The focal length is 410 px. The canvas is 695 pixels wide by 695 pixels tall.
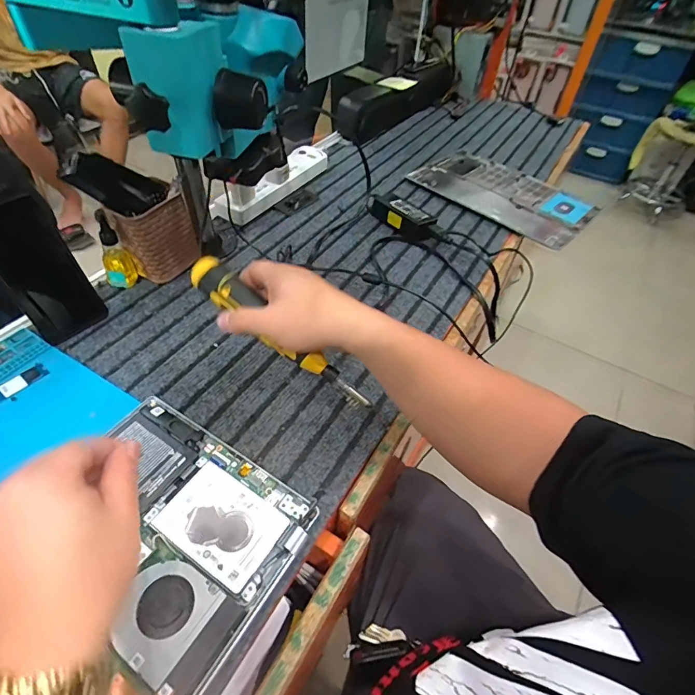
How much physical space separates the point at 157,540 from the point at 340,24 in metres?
0.880

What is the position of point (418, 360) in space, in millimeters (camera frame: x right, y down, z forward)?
(62, 11, 361)

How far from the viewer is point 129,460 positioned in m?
0.290

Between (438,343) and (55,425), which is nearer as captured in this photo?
(438,343)

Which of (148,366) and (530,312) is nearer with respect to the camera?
(148,366)

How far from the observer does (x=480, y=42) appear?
0.976m

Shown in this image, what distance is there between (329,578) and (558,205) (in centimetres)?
73.4

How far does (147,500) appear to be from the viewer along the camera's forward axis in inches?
14.48

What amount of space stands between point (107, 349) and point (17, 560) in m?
0.330

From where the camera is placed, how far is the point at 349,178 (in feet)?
2.557

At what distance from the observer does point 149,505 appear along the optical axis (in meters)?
0.366

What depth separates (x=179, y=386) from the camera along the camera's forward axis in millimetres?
466

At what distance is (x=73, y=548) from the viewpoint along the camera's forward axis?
0.218 m

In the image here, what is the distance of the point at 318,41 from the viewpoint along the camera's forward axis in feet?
2.440

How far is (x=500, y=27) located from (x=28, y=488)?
1.220m

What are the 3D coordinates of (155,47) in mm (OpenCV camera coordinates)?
(-159, -249, 343)

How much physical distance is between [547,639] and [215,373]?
39.1 cm

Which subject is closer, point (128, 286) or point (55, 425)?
point (55, 425)

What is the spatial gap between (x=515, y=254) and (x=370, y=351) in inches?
16.90

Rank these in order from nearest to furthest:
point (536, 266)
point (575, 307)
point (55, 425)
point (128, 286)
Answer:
point (55, 425)
point (128, 286)
point (536, 266)
point (575, 307)

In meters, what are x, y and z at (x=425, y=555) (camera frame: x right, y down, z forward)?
(0.097, 0.260, 0.517)

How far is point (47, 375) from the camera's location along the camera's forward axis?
18.16 inches

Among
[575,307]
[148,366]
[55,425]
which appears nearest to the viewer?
[55,425]
